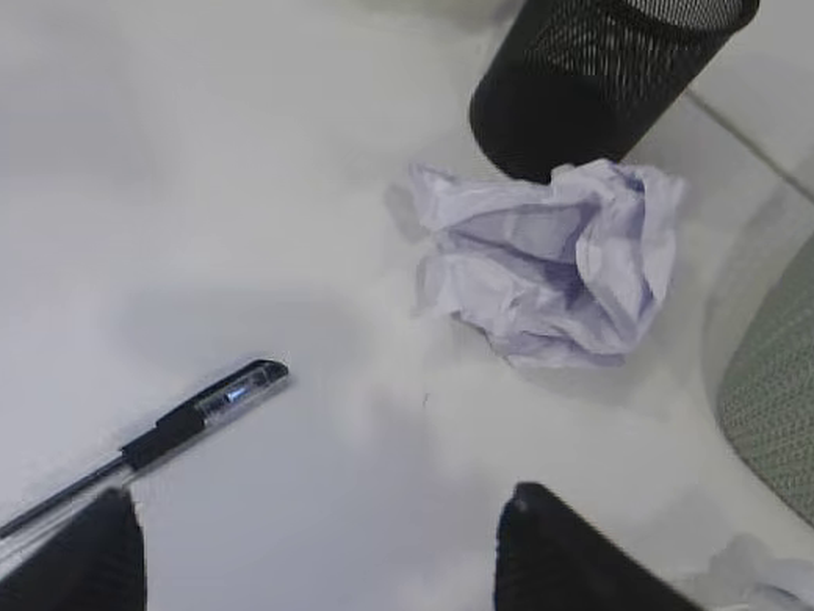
Q: Does the pen holder seen at (605, 71) lie on the left-hand or right-hand side of the gripper?
A: With the gripper as reference, the pen holder seen at (605, 71) sits to the right.
Q: Does the bottle seen at (761, 582) lie on the left-hand or right-hand side of the gripper?
A: With the gripper as reference, the bottle seen at (761, 582) sits to the right.
Q: Estimate the vertical offset, in the gripper's own frame, from the end-effector axis to the bottle seen at (761, 582).
A: The vertical component of the bottle seen at (761, 582)'s offset from the gripper axis, in the wrist image, is 12.2 centimetres down.
